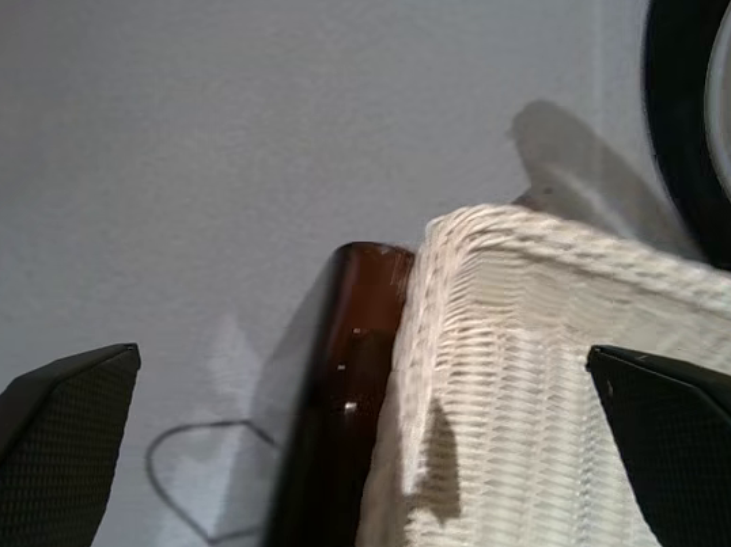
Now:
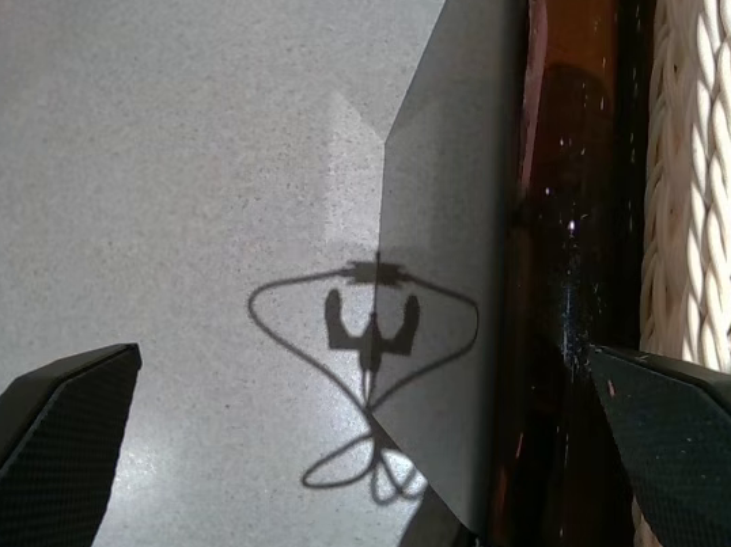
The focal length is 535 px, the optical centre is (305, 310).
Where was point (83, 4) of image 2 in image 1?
[25, 180]
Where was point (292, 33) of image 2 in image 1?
[202, 255]
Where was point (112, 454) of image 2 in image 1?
on the gripper
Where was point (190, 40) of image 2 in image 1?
[112, 236]
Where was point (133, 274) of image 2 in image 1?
out of view
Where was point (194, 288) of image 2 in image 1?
hidden
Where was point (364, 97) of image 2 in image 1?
[251, 324]
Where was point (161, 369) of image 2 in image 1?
out of view
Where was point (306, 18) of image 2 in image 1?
[217, 246]
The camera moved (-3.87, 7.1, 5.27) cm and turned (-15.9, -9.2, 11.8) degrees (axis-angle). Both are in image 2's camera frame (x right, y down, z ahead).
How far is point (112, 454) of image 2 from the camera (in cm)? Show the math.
In image 1: it moves with the camera, so can't triangulate
Depth by eye ~ 9.6 cm
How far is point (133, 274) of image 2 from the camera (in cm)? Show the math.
In image 1: out of view, so can't triangulate
Depth by eye ~ 59.3 cm
